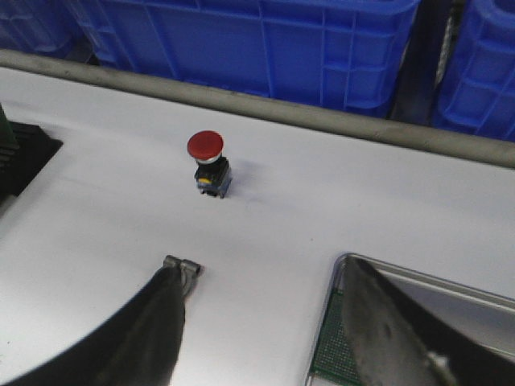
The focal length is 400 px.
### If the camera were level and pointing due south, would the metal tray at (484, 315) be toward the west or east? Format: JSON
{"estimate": "west"}

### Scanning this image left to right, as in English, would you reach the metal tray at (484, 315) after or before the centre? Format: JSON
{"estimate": "after"}

